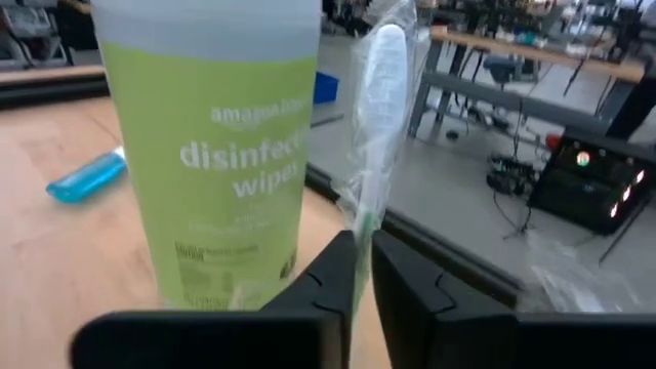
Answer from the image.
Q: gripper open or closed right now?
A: closed, on the wrapped item
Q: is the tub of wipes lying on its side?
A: no, it's upright
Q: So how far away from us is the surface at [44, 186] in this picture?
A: 33.5 centimeters
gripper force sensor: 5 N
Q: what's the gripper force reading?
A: 5 N
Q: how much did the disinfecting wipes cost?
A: can't tell from the photo
